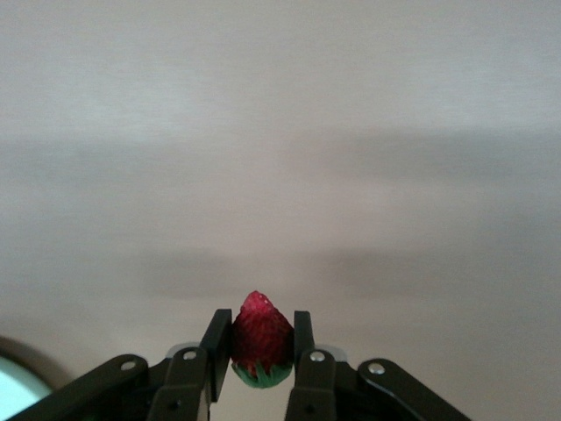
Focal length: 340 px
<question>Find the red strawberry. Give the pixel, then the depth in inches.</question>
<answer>column 262, row 338, 5 inches</answer>
